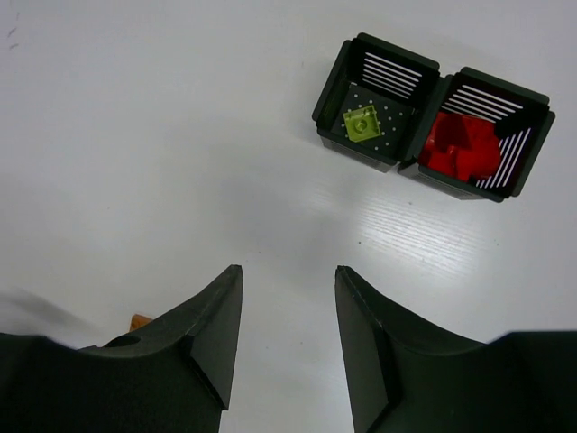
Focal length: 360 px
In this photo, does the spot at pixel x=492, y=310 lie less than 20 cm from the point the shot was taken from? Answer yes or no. No.
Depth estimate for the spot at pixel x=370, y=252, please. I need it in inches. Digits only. 15.3
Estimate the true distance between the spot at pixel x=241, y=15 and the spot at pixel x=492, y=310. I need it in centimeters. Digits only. 42.4
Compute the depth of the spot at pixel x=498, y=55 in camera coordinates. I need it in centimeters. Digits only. 36.1
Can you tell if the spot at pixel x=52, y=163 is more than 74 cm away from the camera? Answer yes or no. No.
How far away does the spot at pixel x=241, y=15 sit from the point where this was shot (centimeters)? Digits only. 39.5
